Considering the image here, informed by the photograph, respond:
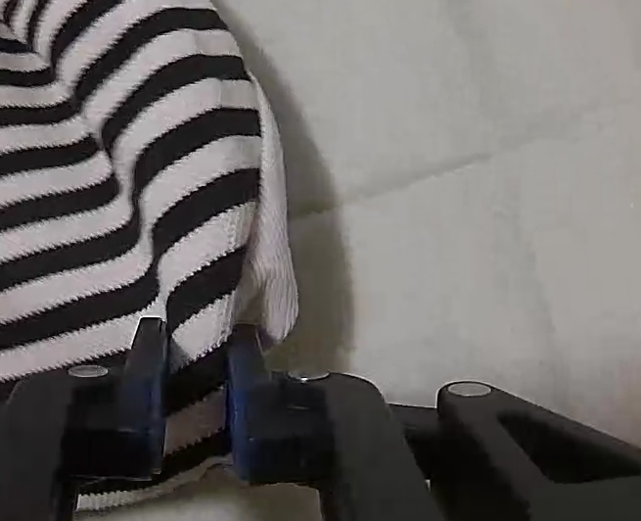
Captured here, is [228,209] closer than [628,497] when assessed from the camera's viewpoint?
No

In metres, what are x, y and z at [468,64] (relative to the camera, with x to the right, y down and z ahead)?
(0.048, -0.060, 0.224)

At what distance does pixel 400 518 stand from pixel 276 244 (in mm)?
92

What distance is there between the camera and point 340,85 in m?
0.230

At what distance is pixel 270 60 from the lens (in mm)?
237

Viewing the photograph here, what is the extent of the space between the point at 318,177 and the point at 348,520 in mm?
167

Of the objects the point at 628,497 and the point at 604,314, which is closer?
the point at 628,497

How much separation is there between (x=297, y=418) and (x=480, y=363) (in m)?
0.120

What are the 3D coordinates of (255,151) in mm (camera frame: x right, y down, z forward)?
(-14, -24, 159)

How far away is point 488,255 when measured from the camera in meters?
0.211

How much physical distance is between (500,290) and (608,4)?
101mm

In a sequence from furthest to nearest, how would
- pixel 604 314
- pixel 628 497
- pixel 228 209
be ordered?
pixel 604 314, pixel 228 209, pixel 628 497

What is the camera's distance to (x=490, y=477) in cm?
7.6

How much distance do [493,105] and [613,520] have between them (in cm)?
17.2

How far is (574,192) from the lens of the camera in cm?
20.9

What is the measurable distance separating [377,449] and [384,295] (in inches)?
5.25

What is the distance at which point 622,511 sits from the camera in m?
0.066

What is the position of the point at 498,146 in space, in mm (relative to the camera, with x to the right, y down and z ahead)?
(54, -33, 216)

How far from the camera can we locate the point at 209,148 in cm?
15.8

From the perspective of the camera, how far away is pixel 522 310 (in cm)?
20.5

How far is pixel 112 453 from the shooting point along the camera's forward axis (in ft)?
0.296

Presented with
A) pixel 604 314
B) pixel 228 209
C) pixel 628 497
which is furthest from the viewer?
pixel 604 314
